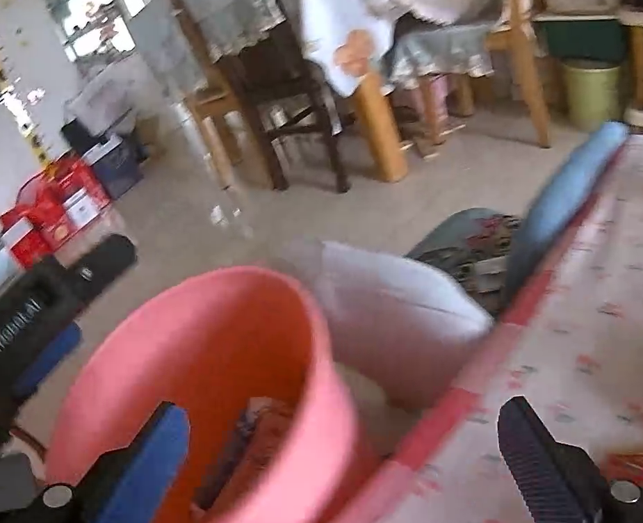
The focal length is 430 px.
Depth comparison between the point at 533,278 and the point at 60,102: which is farther? the point at 60,102
What's the range from the camera to the point at 204,484 in meters? Roughly is fine. 0.3m
Need to know if the point at 70,39 is further from the camera than the point at 368,172. Yes or no? yes
